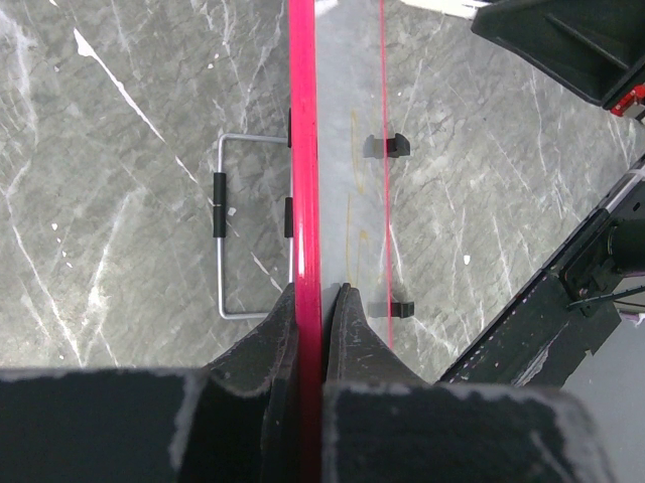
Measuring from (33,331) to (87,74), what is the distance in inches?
7.57

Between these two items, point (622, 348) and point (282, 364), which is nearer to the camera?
point (282, 364)

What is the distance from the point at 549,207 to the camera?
492 millimetres

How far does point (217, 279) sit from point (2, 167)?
168 millimetres

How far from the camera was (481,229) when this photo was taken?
0.456 meters

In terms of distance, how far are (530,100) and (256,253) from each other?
36.0 centimetres

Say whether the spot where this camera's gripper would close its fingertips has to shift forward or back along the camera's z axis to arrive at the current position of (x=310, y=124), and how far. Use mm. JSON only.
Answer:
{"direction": "back", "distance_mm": 46}

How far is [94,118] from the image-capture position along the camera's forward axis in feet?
1.092

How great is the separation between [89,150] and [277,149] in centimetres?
14.5

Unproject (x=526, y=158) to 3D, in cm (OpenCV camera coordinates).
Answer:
(23.2, -9.4, 48.1)

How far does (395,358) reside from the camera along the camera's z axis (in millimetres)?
84

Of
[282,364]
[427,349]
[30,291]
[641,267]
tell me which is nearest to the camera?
[282,364]

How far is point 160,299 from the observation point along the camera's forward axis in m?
0.345

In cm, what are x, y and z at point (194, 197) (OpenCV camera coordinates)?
(-10.3, -3.5, 35.6)

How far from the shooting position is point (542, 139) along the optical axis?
0.491 metres

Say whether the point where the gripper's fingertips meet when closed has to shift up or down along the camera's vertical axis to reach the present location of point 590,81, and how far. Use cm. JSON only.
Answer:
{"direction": "up", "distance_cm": 10.3}

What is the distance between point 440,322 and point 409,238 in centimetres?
9.2

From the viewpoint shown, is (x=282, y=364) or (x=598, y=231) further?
(x=598, y=231)

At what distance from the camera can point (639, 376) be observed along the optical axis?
53.8 cm

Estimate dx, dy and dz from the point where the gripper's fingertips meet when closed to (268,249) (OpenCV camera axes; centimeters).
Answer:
(-4.7, -1.2, 22.7)

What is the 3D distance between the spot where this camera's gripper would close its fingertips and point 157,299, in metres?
0.236

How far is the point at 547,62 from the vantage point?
0.737 feet

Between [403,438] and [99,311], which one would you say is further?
[99,311]

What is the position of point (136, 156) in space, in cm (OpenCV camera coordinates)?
(-14.3, -6.6, 34.3)

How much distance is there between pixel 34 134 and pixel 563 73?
1.142 feet

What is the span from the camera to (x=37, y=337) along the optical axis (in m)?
0.317

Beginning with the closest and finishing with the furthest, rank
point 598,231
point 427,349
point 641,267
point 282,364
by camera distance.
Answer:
point 282,364 < point 427,349 < point 641,267 < point 598,231
